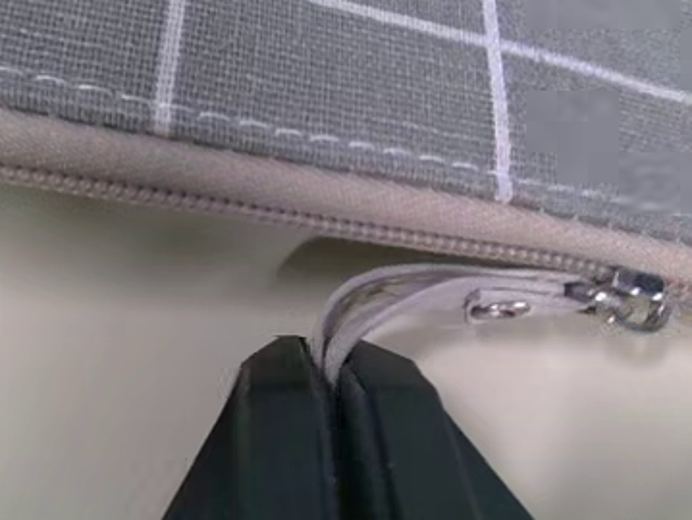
- So how far away from us is pixel [365, 228] in this picture?
- 96 millimeters
- Let me check the distance from pixel [147, 128] to pixel [629, 130].
- 69 millimeters
- Depth to pixel [546, 438], please.
- 105 millimeters
- What's the distance to pixel [147, 128] from the camera position?
- 82 millimeters
- Which of these two is further from the camera: pixel [51, 183], pixel [629, 130]?
- pixel [629, 130]
- What's the distance between pixel [450, 268] and pixel [365, 228]?
- 16 millimeters
